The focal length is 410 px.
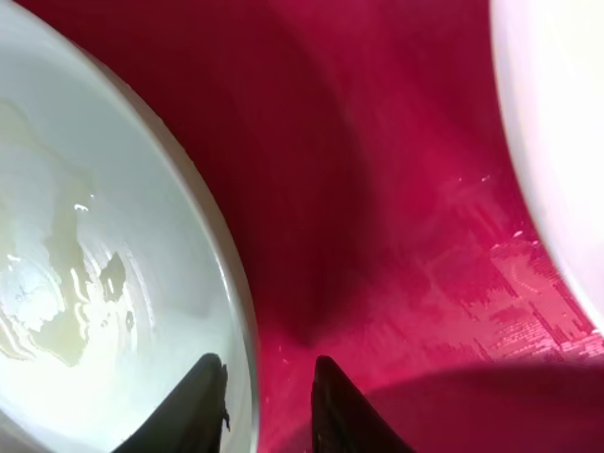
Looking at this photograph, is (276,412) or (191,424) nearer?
(191,424)

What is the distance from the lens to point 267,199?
0.099m

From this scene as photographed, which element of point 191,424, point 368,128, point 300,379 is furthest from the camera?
point 300,379

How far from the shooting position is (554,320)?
0.089m

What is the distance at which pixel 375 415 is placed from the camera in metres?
0.067

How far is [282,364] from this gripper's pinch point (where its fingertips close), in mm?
20

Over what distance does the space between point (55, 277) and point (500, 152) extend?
123 mm

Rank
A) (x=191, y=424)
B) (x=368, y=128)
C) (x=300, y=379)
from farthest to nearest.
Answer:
1. (x=300, y=379)
2. (x=368, y=128)
3. (x=191, y=424)

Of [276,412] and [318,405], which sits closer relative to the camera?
[318,405]

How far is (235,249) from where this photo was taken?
0.345ft

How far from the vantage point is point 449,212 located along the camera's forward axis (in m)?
0.089

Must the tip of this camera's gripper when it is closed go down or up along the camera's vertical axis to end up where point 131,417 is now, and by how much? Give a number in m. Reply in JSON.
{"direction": "down", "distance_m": 0.029}

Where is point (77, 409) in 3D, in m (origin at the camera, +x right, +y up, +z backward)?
(-0.079, -0.065, -0.137)

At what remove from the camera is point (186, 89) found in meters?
0.096

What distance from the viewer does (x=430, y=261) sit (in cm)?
9.3

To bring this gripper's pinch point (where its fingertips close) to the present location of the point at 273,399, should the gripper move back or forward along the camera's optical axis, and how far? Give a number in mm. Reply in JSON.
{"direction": "forward", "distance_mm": 24}

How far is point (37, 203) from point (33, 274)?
0.025m

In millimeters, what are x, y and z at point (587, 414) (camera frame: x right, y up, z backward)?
(61, -41, -94)

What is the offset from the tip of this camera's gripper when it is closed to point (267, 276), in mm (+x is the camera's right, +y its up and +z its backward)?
(0, 22, -12)

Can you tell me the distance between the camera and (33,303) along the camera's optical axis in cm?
12.5

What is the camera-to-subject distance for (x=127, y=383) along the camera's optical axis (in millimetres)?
125

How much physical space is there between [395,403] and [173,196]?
7.7 cm

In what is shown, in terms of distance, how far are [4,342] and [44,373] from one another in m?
0.019

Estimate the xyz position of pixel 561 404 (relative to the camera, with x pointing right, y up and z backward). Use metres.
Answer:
(0.057, -0.039, -0.095)

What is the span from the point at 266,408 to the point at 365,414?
63 millimetres

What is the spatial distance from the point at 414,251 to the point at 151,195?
65mm

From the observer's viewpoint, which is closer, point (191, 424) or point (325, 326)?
point (191, 424)
